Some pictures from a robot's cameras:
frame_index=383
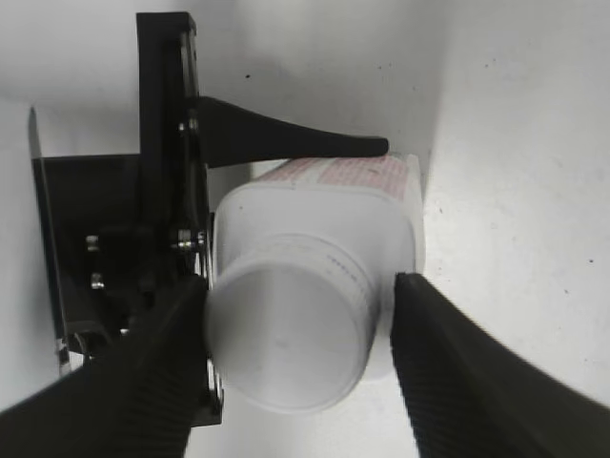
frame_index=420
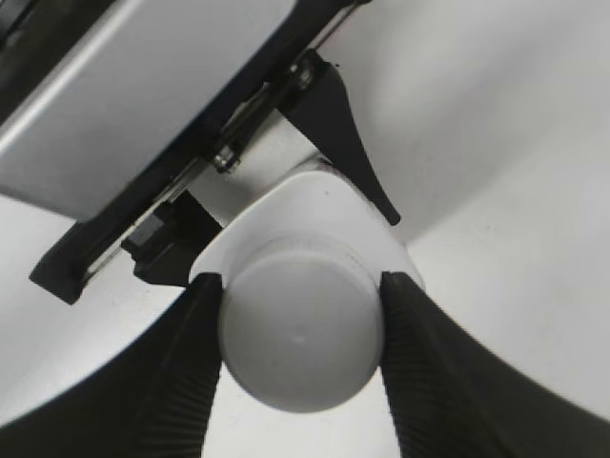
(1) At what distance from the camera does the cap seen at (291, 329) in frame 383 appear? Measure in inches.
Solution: Approximately 3.7in.
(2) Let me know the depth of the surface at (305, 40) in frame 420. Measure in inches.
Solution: About 6.2in from the camera.
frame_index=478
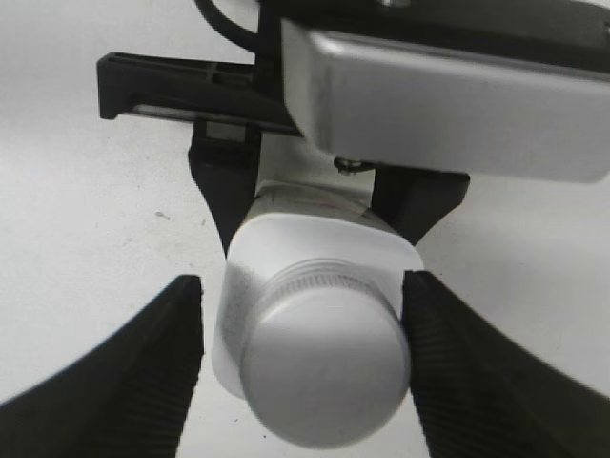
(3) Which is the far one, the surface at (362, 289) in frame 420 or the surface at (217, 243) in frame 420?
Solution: The surface at (217, 243) in frame 420 is further away.
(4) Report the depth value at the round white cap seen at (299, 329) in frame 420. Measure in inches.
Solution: 4.0in or so.
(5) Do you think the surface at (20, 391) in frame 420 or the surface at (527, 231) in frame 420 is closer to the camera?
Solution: The surface at (527, 231) in frame 420 is in front.
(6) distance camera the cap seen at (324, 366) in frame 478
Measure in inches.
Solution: Estimated at 3.8in.
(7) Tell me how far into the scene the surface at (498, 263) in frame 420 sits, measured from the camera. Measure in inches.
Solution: Close to 8.3in.
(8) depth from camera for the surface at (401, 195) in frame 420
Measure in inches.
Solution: It's roughly 8.4in from the lens.
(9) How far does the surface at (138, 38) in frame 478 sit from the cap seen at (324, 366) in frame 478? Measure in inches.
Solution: I'd say 7.4in.
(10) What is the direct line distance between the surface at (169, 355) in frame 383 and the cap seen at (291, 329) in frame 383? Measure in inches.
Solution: Around 0.9in.
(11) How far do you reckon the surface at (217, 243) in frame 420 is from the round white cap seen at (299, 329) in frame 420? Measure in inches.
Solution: Somewhere around 1.4in.
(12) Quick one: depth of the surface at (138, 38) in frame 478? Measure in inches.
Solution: I'd estimate 8.8in.
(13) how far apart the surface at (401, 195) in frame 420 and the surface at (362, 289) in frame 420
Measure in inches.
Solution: About 4.7in.
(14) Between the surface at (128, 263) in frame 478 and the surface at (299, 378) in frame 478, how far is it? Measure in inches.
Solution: Around 6.1in, point to point.
